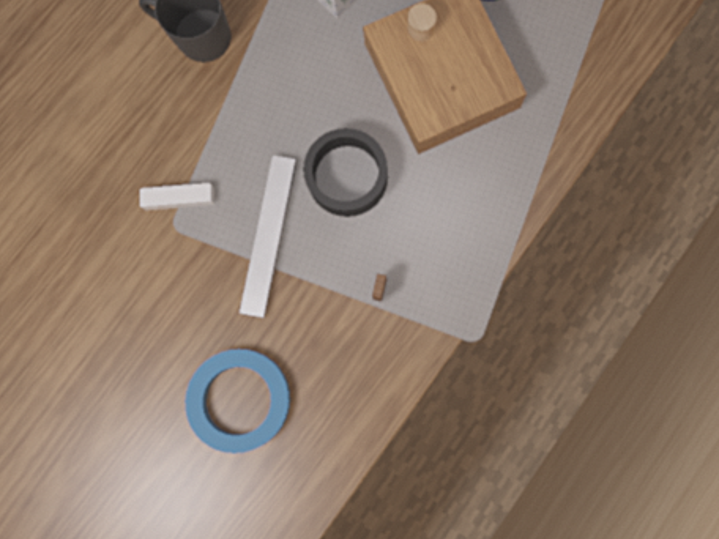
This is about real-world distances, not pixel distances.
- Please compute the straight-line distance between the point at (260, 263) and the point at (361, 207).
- approximately 0.135 m
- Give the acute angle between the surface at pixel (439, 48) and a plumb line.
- approximately 90°
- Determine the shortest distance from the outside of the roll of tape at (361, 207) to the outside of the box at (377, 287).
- approximately 0.079 m
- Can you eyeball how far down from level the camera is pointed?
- approximately 83°
